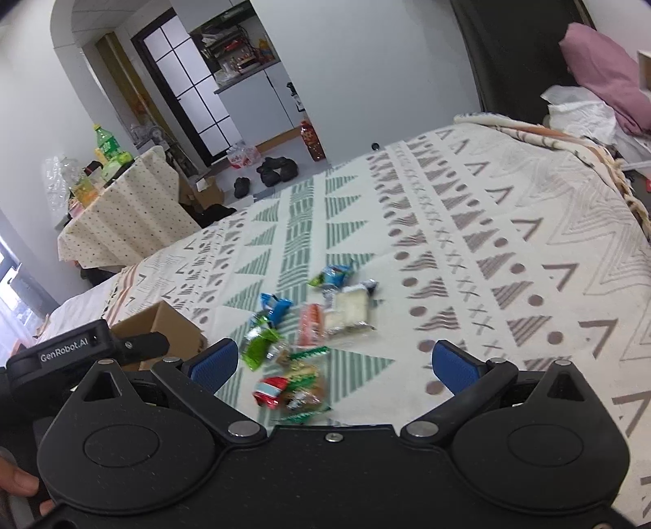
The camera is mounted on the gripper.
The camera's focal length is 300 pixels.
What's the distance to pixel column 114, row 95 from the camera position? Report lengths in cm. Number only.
222.0
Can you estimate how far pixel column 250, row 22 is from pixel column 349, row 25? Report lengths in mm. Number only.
1822
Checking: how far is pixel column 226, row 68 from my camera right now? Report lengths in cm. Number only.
228.9
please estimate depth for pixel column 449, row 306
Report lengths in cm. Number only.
29.3
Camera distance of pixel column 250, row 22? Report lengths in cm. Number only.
213.2
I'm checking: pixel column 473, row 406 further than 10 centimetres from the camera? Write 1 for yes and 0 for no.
0
